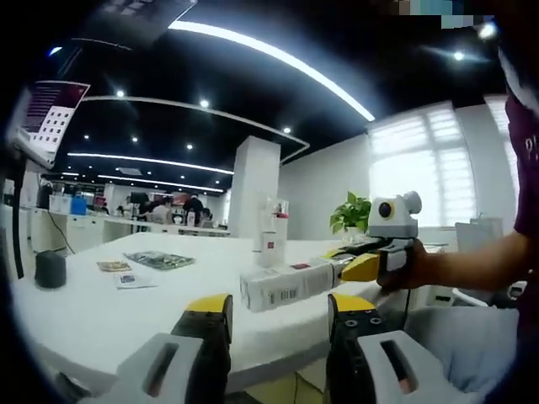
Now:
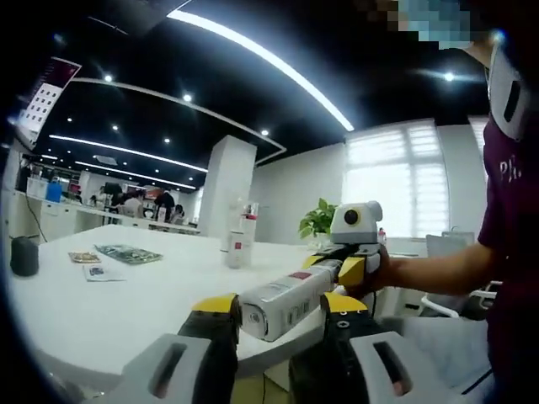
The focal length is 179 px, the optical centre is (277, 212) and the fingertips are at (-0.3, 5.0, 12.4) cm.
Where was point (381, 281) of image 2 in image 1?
[416, 280]
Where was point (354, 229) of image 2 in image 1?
[388, 222]
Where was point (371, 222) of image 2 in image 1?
[405, 214]
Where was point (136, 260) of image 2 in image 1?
[168, 265]
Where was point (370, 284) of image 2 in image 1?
[402, 282]
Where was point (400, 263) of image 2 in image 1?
[438, 259]
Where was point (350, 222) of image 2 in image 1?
[384, 215]
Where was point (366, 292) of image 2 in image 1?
[396, 290]
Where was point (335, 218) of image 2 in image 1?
[371, 211]
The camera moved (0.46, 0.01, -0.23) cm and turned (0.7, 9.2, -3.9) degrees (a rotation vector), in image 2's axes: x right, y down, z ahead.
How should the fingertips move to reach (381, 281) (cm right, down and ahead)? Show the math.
In image 1: (416, 280)
Lens distortion: too large to triangulate
Estimated depth: about 24.1 cm
Right of the camera: about 17.0 cm
Down from the camera: about 11.4 cm
From the fingertips = (right, down, depth) - fingertips = (17.0, 11.4, 24.1) - (-0.3, 5.0, 12.4) = (17.3, 6.4, 11.7) cm
Between the fingers? no
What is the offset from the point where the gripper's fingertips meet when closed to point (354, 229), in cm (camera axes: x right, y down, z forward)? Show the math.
In image 1: (388, 222)
Lens distortion: too large to triangulate
Estimated depth: about 24.6 cm
Right of the camera: about 11.4 cm
Down from the camera: about 2.5 cm
From the fingertips = (right, down, depth) - fingertips = (11.4, 2.5, 24.6) - (-0.3, 5.0, 12.4) = (11.7, -2.5, 12.2) cm
Between the fingers? no
